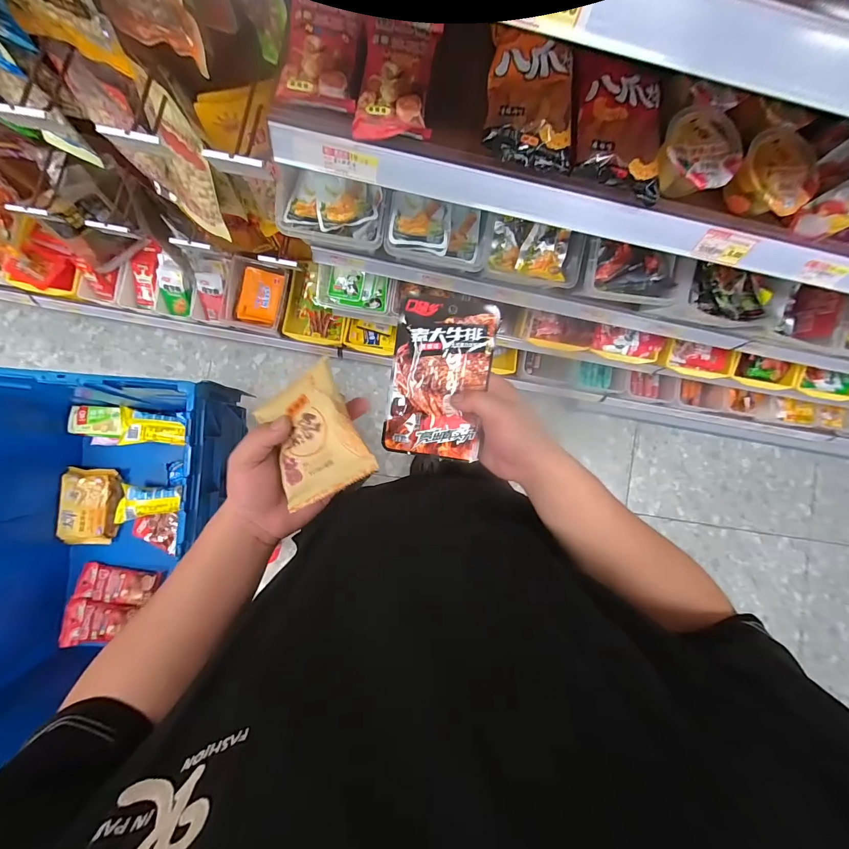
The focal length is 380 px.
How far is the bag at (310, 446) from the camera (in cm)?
32.3
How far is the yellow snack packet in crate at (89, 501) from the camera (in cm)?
78.9
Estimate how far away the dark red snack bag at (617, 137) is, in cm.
43.9
